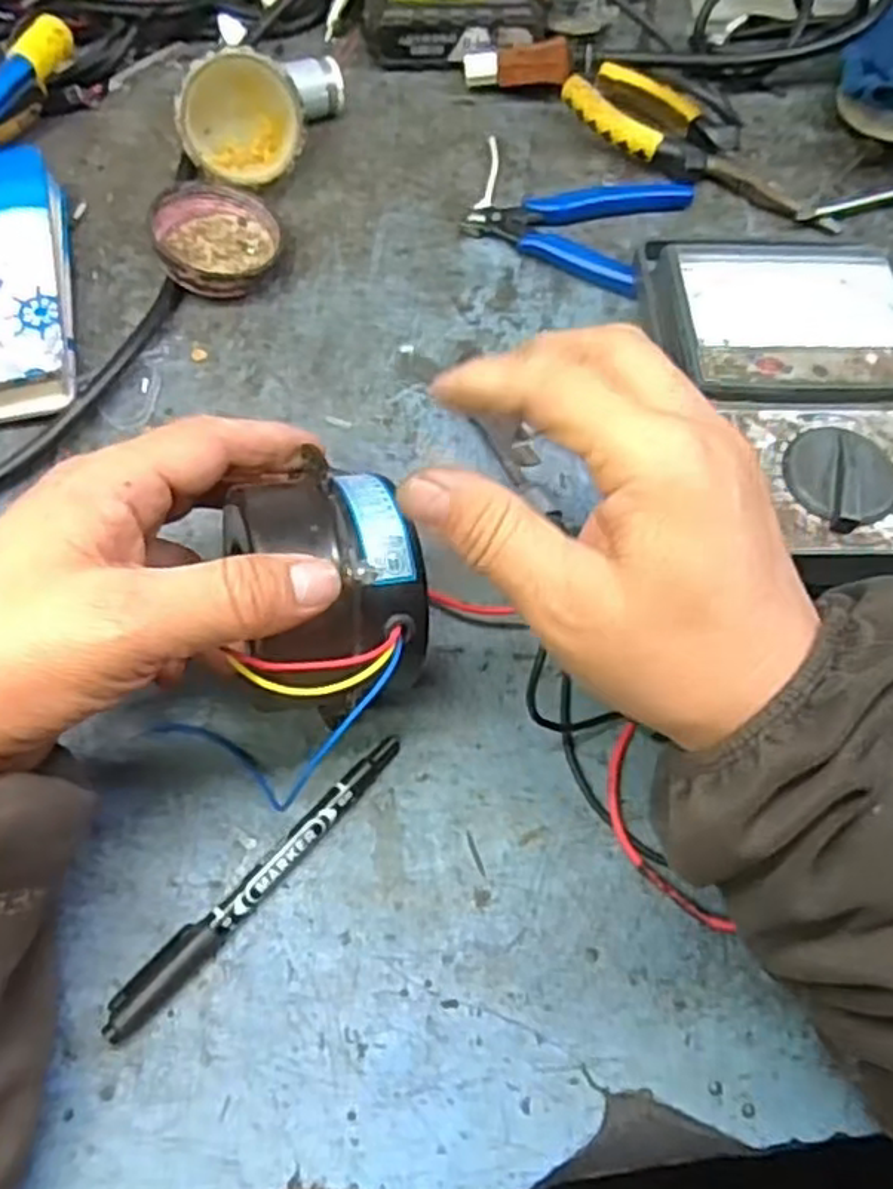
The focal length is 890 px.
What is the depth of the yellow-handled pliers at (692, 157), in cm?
49.5
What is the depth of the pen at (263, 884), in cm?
32.3
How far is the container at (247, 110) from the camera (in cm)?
45.6
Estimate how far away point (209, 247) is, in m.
0.43
